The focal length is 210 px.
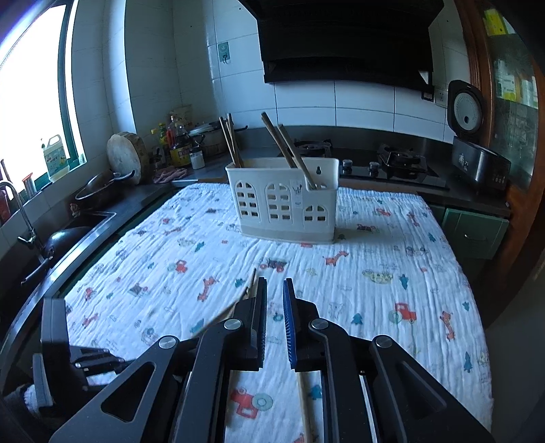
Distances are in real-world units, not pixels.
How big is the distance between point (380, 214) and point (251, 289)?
0.344m

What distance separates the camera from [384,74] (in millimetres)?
702

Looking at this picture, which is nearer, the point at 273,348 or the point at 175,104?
the point at 273,348

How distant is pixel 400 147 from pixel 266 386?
1196 millimetres

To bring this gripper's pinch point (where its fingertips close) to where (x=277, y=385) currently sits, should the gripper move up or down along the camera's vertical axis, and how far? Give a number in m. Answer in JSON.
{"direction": "down", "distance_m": 0.131}

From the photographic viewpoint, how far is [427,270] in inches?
11.14

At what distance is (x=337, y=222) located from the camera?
43.3 centimetres

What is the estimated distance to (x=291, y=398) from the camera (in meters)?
0.170

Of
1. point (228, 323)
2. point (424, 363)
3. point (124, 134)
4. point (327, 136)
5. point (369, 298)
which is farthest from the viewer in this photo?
point (327, 136)

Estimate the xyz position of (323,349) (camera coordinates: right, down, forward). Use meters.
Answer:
(0.020, 0.045, 0.070)

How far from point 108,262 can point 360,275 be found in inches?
20.92

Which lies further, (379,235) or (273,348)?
(379,235)

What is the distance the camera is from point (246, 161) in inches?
15.47

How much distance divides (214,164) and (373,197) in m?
0.765

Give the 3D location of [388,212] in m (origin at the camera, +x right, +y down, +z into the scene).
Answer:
(0.282, -0.049, 0.450)

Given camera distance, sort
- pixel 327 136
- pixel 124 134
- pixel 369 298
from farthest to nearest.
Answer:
pixel 327 136
pixel 124 134
pixel 369 298

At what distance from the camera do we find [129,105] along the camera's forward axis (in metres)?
0.776

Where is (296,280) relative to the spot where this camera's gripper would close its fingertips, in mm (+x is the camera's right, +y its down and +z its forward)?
(37, 37, 184)

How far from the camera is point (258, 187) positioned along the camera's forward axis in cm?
35.0

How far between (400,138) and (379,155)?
220 mm

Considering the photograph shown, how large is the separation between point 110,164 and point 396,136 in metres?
1.595

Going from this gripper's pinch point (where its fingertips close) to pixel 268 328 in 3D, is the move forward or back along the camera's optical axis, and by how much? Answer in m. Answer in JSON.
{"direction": "forward", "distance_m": 0.121}

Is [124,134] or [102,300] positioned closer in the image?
[102,300]

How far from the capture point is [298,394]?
173 millimetres

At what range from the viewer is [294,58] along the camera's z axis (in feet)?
2.508

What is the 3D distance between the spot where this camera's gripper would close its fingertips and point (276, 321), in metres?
0.151

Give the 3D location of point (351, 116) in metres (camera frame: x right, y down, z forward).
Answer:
(0.426, -0.620, 0.943)
